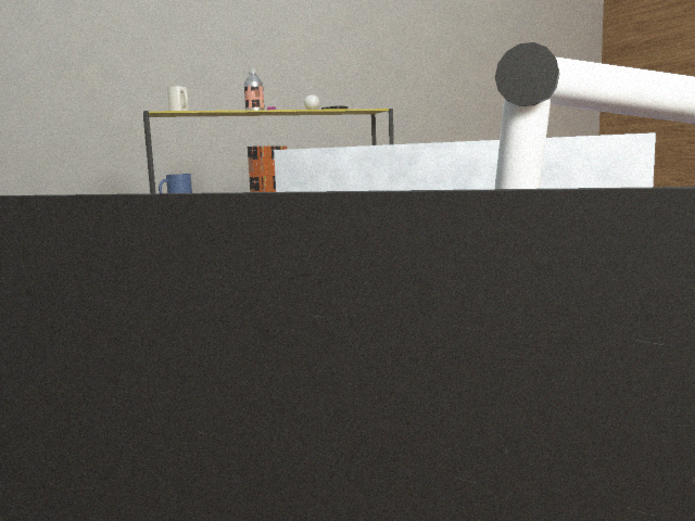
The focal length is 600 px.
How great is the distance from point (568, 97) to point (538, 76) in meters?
0.074

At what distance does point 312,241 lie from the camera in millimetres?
610

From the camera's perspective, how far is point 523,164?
965 mm

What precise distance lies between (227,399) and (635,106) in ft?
2.563

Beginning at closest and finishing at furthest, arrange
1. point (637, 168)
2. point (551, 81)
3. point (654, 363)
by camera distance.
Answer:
1. point (654, 363)
2. point (551, 81)
3. point (637, 168)

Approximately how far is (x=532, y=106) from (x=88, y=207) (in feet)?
2.196

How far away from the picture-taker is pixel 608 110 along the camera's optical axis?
0.981 metres

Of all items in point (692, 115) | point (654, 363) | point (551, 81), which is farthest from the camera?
point (692, 115)

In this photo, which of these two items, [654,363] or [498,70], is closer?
[654,363]

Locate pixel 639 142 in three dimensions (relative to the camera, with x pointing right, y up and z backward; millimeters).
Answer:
(681, 275, -1400)

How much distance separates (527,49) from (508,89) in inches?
2.50

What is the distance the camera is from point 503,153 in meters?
0.983

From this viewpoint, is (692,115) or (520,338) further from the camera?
(692,115)

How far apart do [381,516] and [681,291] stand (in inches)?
14.54

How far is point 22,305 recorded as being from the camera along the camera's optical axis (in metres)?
0.798

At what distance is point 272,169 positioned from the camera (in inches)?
85.61

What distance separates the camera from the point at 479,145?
5.070 ft

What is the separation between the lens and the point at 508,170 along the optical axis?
3.206 ft

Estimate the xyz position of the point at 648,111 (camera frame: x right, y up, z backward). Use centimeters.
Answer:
(49.1, 24.3, -97.6)

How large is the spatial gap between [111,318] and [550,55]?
729 mm

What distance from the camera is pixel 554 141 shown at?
147.3cm

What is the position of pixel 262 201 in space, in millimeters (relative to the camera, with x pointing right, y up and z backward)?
(-89, 62, -625)

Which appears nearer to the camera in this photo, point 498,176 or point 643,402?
point 643,402
